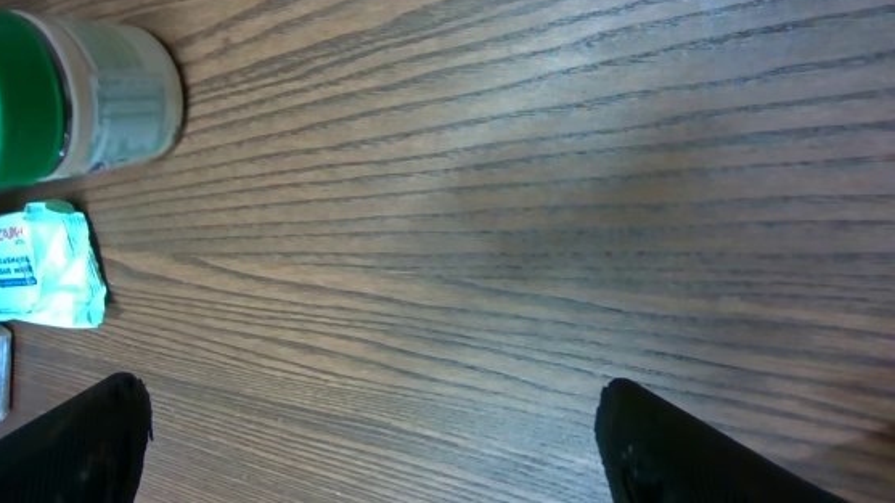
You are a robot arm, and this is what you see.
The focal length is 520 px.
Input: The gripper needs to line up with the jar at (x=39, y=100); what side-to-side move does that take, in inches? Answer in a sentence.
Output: To line the gripper up with the jar at (x=39, y=100), it needs to move 4.7 inches left.
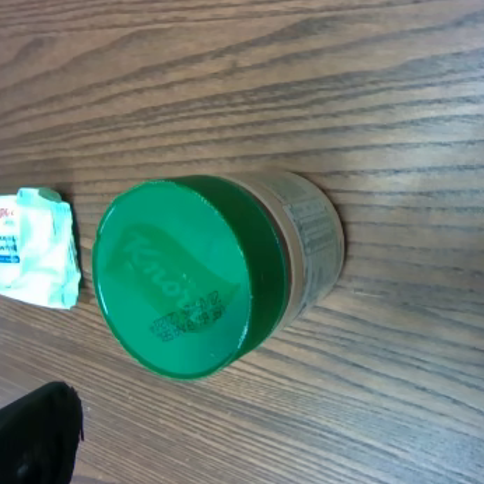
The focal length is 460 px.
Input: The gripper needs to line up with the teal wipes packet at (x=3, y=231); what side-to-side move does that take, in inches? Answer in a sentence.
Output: To line the gripper up with the teal wipes packet at (x=3, y=231), it needs to move 6.9 inches left.
